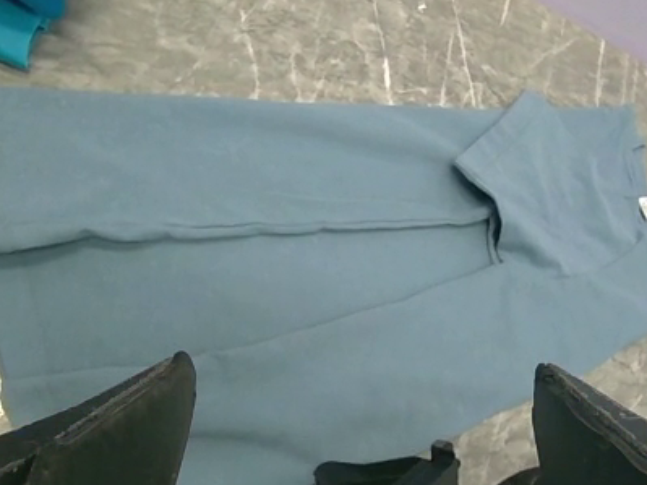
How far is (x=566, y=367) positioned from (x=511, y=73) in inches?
12.03

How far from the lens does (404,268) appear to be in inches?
19.56

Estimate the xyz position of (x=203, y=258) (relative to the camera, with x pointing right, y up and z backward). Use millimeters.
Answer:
(-77, -11, -424)

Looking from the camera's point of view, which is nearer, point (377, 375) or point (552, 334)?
point (377, 375)

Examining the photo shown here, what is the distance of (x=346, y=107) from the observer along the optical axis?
0.527 metres

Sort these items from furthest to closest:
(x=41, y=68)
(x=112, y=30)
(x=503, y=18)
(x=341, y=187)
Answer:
(x=503, y=18)
(x=341, y=187)
(x=112, y=30)
(x=41, y=68)

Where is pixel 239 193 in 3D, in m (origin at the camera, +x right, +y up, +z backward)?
(-0.057, 0.033, -0.453)

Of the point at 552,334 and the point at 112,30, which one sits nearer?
the point at 112,30

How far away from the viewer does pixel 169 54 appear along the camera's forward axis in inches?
18.46

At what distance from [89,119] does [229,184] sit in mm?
95

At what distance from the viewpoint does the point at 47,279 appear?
1.231ft

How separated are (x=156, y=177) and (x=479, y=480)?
12.52 inches

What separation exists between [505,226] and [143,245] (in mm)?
304

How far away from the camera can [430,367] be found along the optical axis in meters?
0.474

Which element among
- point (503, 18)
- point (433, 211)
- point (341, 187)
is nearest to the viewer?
point (341, 187)

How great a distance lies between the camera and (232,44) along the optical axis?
1.633 ft

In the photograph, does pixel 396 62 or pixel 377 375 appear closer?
pixel 377 375

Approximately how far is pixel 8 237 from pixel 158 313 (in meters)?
0.091

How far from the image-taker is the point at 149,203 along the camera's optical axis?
42.1 centimetres

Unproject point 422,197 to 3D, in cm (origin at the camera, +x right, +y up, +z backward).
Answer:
(8.3, 3.7, -53.1)

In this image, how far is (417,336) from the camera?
479 mm

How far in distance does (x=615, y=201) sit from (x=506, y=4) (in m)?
0.243

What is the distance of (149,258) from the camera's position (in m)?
0.408
